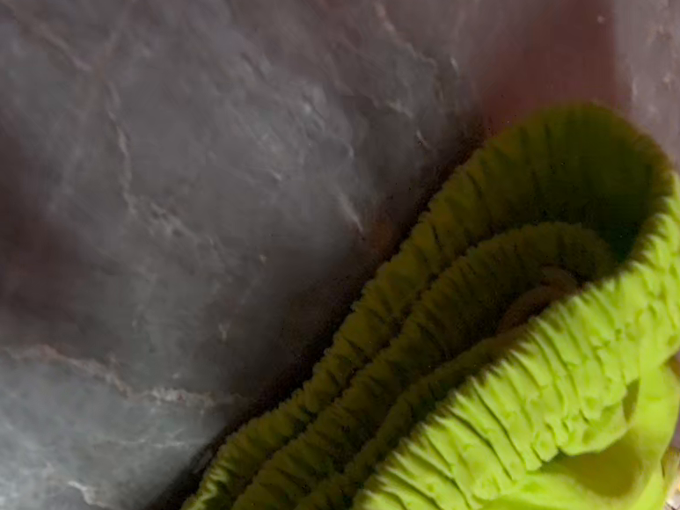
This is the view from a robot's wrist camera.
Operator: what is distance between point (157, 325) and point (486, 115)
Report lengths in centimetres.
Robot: Going straight from point (157, 325) to point (486, 115) covers 9.4 cm.
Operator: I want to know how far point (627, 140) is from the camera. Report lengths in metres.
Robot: Relative to the camera, point (627, 140) sits at a depth of 0.130 m.
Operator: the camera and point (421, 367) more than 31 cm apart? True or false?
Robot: False.
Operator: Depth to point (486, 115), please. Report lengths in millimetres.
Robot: Point (486, 115) sits 154 mm from the camera.
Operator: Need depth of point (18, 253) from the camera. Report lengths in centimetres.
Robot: The camera sees point (18, 253) at a depth of 9.0 cm.
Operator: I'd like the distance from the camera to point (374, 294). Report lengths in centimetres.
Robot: Point (374, 294) has a depth from the camera of 14.1 cm.
